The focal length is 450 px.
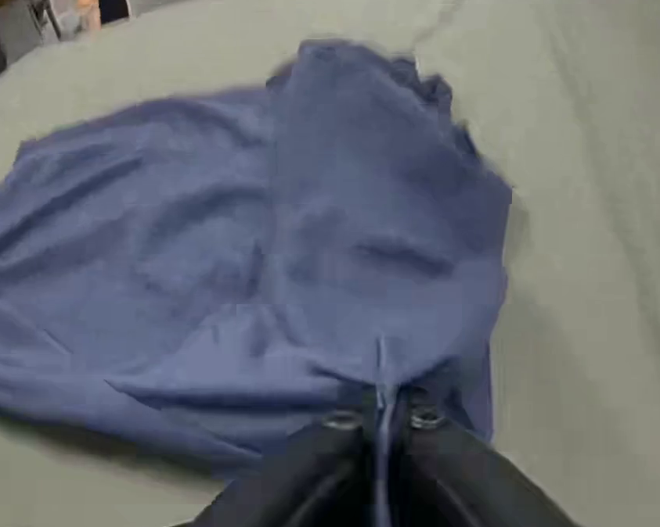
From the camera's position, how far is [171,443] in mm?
198

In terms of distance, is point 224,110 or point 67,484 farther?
point 224,110

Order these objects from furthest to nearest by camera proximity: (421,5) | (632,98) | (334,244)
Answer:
1. (421,5)
2. (632,98)
3. (334,244)

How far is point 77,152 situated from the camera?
0.46m

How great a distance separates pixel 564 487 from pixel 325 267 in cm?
18.0

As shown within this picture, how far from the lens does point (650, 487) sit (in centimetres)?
15.3

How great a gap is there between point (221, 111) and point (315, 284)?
0.855ft

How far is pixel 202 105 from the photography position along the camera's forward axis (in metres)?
0.46

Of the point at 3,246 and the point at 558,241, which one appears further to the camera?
the point at 3,246

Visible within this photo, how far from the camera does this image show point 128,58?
30.42 inches

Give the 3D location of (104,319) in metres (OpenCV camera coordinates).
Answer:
(-0.165, 0.044, 0.301)

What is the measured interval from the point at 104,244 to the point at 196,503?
0.771 ft

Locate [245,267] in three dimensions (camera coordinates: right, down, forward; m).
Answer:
(-0.057, 0.004, 0.298)

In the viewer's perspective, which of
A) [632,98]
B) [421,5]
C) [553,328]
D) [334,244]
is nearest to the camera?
[553,328]

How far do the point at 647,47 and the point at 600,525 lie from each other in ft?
1.66

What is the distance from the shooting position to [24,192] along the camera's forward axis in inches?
17.51

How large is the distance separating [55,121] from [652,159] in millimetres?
807

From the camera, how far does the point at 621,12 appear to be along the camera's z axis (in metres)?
0.46

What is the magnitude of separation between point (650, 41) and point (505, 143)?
0.998 feet

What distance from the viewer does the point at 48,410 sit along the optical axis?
23.8 centimetres

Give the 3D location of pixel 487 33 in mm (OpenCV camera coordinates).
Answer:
(194, -287, 480)

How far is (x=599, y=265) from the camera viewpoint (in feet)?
0.77

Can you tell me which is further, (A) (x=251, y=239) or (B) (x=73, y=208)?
(B) (x=73, y=208)
